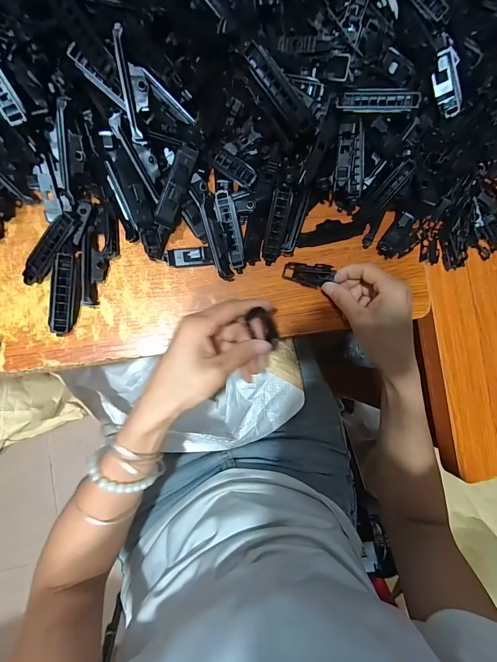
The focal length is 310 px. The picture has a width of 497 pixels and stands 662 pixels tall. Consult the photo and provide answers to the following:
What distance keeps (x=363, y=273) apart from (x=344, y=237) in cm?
7.1

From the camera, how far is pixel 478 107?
320 mm

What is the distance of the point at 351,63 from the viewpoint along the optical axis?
0.910ft

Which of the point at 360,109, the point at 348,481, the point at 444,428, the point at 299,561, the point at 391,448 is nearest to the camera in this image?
the point at 299,561

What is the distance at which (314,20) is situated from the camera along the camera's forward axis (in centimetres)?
27.3

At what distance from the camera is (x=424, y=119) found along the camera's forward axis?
305 mm

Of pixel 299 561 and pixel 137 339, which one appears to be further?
pixel 137 339

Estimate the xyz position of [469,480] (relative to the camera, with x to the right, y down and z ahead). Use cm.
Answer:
(26.0, 17.5, 34.6)

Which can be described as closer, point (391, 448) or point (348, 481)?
point (391, 448)

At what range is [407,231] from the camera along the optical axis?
1.069 feet

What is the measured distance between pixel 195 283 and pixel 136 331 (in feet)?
0.257

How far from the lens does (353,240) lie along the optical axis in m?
0.346

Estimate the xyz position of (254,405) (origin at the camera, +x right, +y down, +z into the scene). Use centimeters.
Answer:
(0.9, 9.5, 39.1)

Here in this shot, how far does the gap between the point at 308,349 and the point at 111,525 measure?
1.114 feet

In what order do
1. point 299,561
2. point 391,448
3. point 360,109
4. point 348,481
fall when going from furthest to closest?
point 348,481 > point 391,448 > point 360,109 > point 299,561

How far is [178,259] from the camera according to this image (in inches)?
12.60

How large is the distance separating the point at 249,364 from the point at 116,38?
0.910 ft

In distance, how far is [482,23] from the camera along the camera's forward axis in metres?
0.291

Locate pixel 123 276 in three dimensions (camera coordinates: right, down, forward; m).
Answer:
(-0.127, -0.056, 0.323)

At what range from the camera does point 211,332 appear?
251mm

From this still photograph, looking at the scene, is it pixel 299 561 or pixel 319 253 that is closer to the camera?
pixel 299 561

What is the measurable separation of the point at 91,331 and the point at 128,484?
0.491 ft

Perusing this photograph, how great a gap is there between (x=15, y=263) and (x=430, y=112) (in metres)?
0.439
